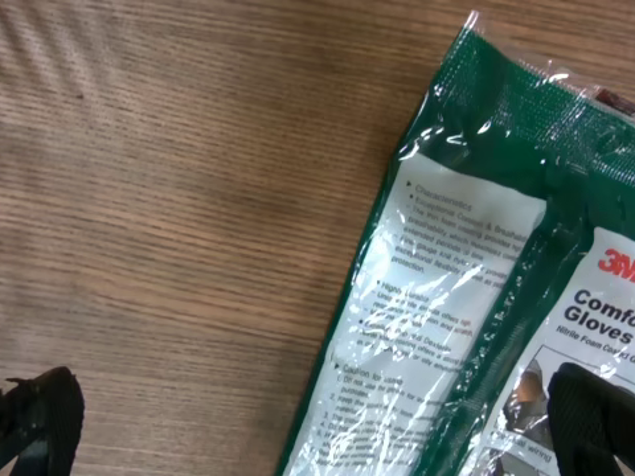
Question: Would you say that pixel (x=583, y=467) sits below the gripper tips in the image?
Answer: Yes.

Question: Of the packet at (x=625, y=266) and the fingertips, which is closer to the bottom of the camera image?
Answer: The fingertips are nearer the bottom of the camera image than the packet at (x=625, y=266).

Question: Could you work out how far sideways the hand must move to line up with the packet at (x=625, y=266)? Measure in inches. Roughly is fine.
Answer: I'd say 4 in right.

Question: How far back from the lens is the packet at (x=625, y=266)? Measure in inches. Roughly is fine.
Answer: That's 6 in.

